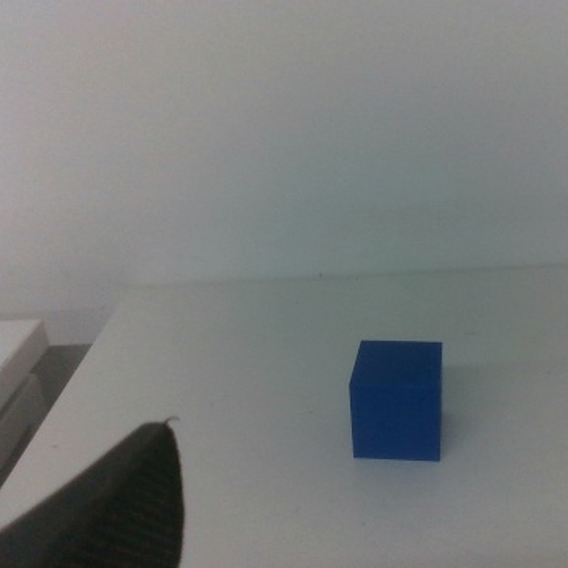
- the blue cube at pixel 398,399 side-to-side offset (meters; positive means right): 0.010
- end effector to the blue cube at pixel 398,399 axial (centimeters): 24.6
